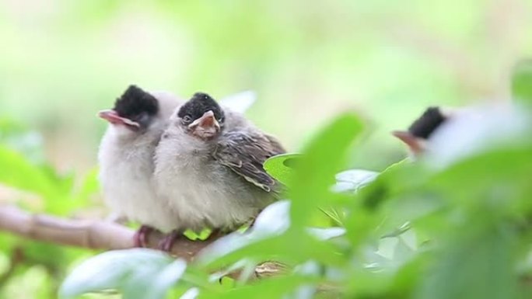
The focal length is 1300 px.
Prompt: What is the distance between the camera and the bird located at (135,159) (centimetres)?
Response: 69.1

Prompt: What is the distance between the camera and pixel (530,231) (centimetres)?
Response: 38.3

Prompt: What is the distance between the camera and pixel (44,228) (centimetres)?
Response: 74.2

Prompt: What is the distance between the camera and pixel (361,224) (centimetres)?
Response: 39.3

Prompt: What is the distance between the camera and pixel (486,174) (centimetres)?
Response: 36.3

